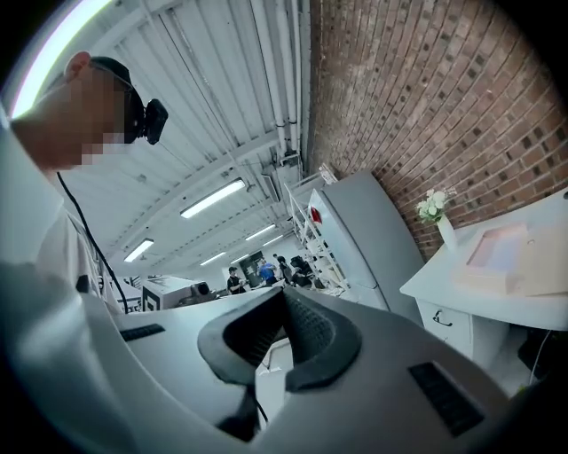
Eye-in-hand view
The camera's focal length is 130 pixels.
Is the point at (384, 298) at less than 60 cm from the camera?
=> nope
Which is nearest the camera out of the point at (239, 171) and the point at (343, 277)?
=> point at (343, 277)
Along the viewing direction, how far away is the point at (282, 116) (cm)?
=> 130
